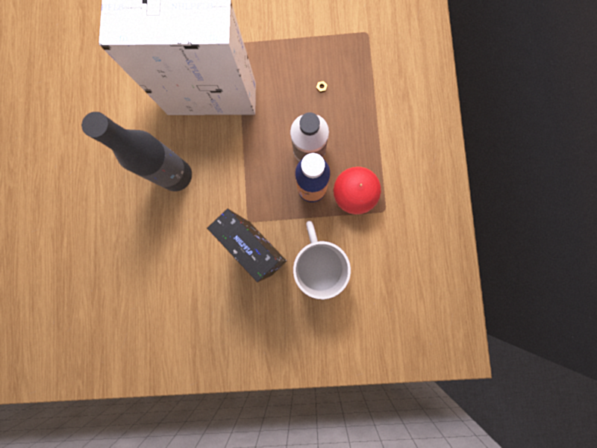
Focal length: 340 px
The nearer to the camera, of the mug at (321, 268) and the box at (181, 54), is the box.
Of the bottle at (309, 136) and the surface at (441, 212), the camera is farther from the surface at (441, 212).
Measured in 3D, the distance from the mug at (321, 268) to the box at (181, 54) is 37.8 cm.
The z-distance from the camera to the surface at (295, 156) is 59.7 cm.
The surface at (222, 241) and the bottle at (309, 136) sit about 20.3 cm from each other.
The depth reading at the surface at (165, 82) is 50.2 cm.
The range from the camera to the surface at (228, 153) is 60.7 cm.
